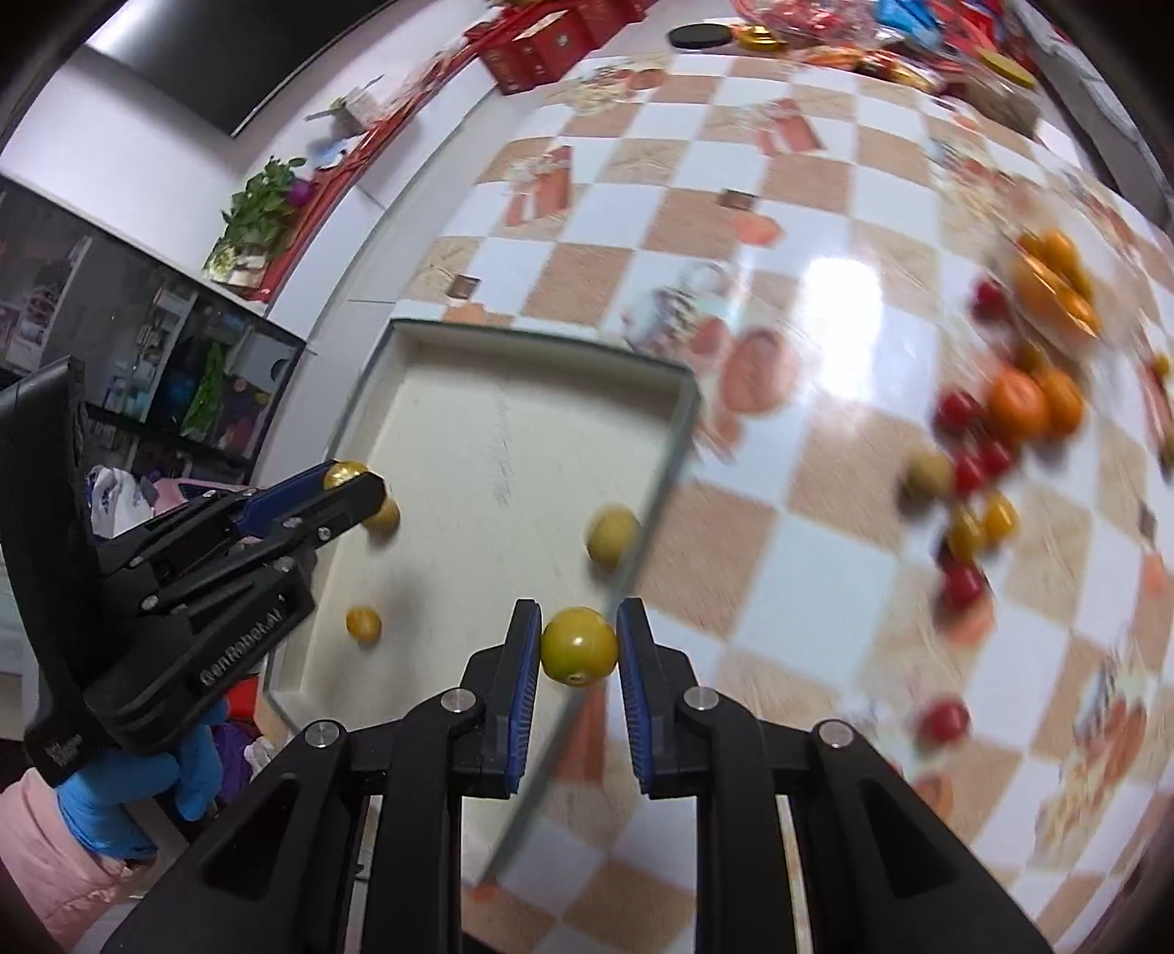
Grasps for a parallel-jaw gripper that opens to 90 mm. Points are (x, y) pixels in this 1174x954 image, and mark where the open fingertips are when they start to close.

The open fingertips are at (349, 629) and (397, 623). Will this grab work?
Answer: Yes

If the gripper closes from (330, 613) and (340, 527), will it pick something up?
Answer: No

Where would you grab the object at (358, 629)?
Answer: [[369, 670], [374, 575]]

